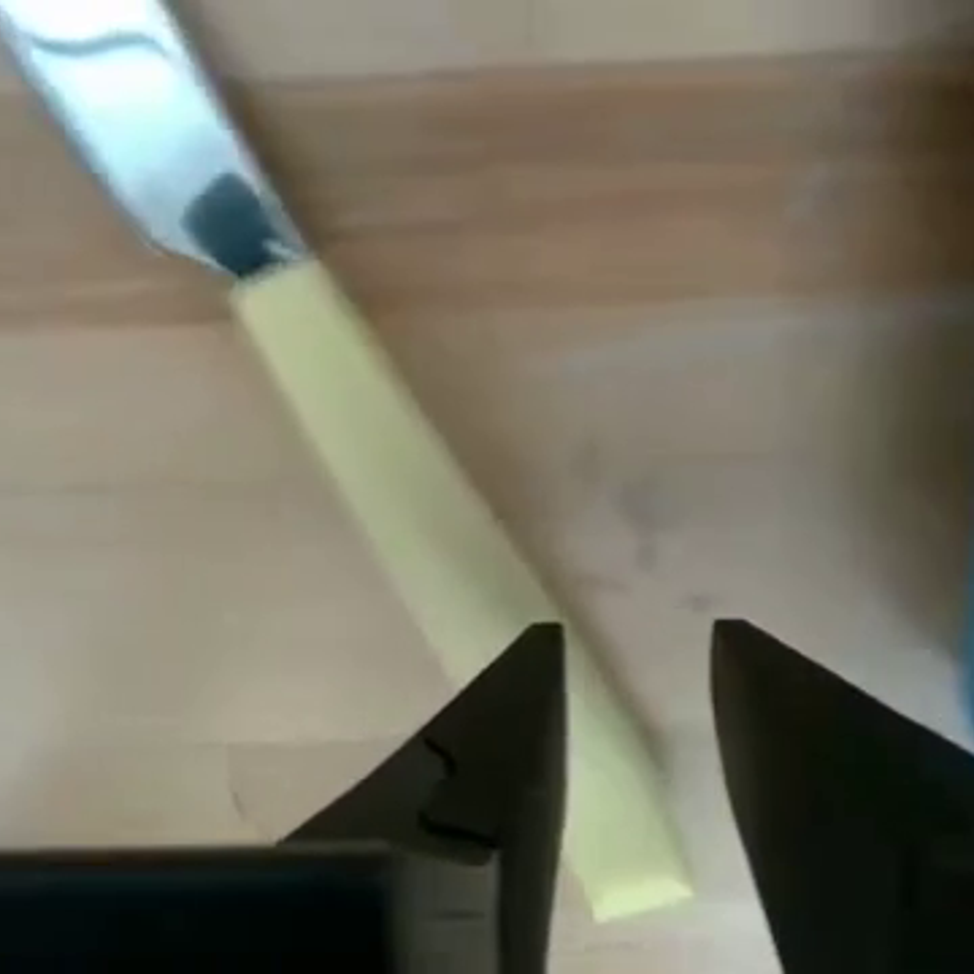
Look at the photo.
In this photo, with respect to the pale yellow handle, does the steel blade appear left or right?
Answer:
left
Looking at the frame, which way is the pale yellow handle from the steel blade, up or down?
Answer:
down
